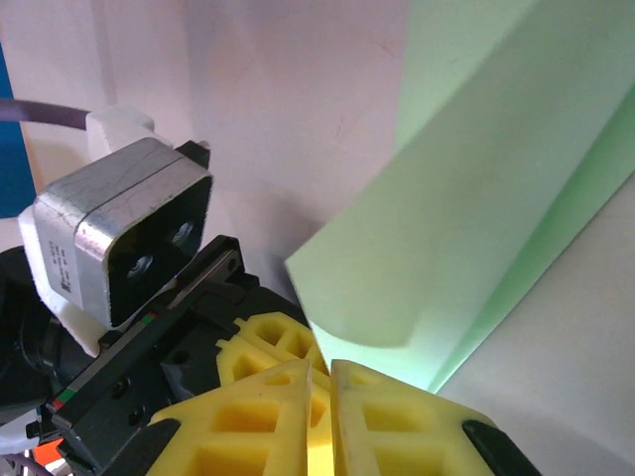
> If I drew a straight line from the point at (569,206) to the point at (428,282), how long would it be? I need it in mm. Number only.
47
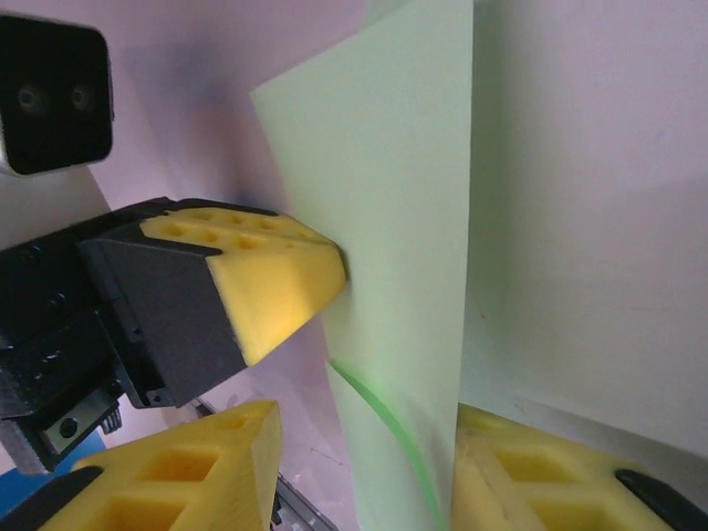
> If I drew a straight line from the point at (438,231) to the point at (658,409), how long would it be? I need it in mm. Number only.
53
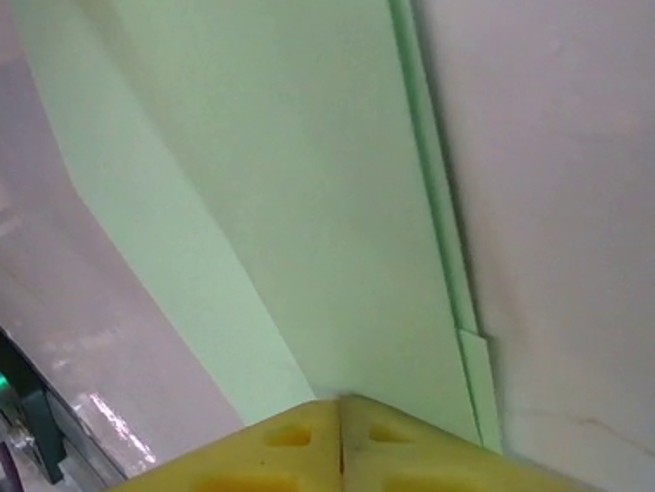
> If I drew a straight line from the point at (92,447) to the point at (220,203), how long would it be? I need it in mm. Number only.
204
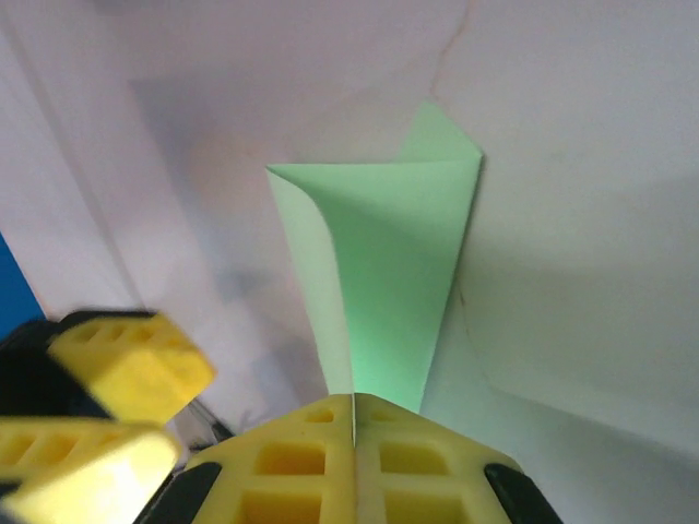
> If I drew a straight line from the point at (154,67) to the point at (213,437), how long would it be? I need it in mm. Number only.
505
